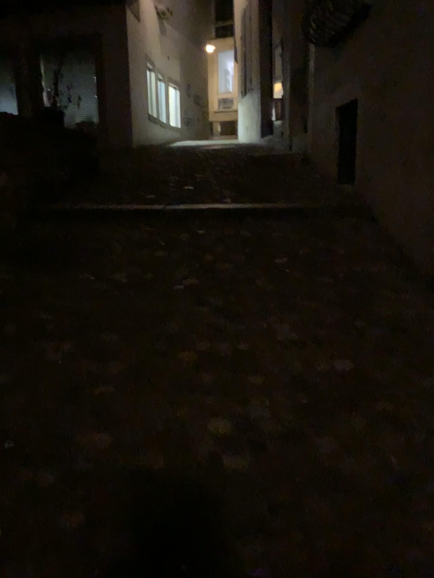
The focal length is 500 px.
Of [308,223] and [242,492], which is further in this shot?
[308,223]

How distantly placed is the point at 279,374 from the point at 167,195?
299cm

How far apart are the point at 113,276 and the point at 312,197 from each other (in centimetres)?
231

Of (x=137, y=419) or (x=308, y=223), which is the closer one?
(x=137, y=419)

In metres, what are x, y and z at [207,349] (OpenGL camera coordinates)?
(-0.04, -0.28, -2.30)

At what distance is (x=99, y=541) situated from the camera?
139 cm

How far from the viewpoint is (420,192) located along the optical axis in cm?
289

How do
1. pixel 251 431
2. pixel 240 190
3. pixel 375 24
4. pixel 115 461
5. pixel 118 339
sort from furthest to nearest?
1. pixel 240 190
2. pixel 375 24
3. pixel 118 339
4. pixel 251 431
5. pixel 115 461

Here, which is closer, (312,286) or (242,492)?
(242,492)

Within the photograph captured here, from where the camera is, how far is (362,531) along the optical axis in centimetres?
142

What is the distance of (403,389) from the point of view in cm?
198

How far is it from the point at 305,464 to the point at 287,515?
22 cm

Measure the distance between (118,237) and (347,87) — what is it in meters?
2.60

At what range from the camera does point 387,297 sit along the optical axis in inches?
106

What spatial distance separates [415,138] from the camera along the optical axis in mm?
2936

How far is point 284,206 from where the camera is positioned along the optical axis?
14.2 ft

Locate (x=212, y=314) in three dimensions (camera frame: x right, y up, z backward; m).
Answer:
(-0.03, -0.13, -2.60)

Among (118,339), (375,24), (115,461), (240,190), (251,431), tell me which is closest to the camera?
(115,461)

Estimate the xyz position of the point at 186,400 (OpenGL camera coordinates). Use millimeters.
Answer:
(-120, -438, -1955)

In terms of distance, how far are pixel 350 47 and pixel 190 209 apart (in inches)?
81.4

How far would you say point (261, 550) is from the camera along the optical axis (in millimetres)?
1377

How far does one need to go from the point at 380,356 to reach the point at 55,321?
1.57 m

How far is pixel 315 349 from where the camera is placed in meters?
2.28
